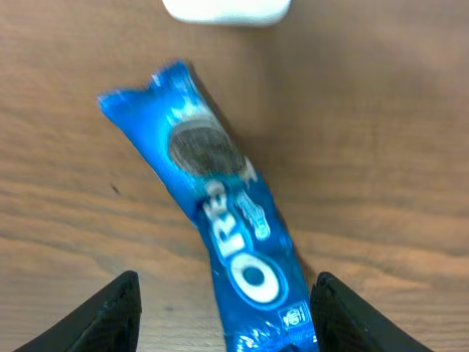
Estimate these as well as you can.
Prompt: left/right + up/down from the gripper axis to the barcoded blue packet
(Unit: cm) Digits only. Use signs: + is left and up.
Response: (3.4, 2.1)

